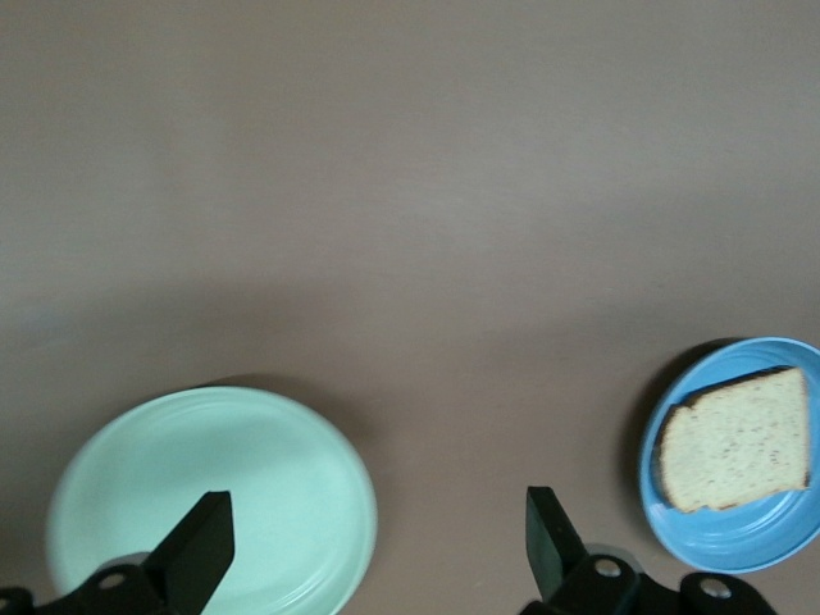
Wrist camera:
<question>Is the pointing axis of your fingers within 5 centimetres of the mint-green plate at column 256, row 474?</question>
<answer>no</answer>
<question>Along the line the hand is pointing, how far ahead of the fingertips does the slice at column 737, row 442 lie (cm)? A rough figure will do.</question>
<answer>about 23 centimetres</answer>
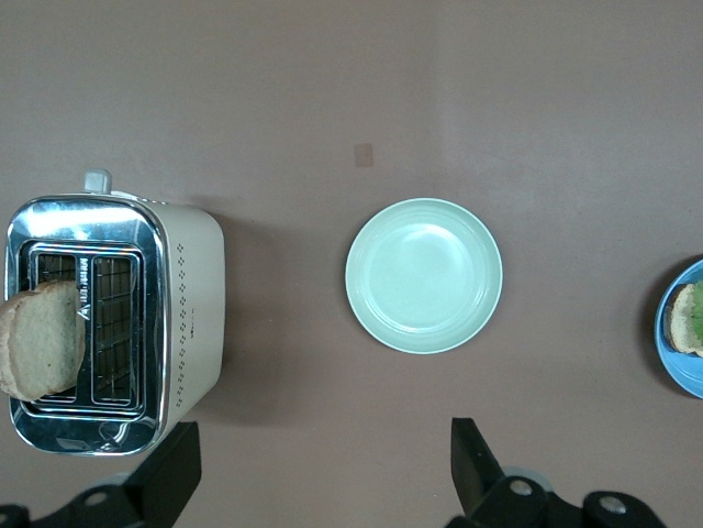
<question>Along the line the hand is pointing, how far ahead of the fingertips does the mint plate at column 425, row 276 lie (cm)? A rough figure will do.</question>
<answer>about 39 centimetres</answer>
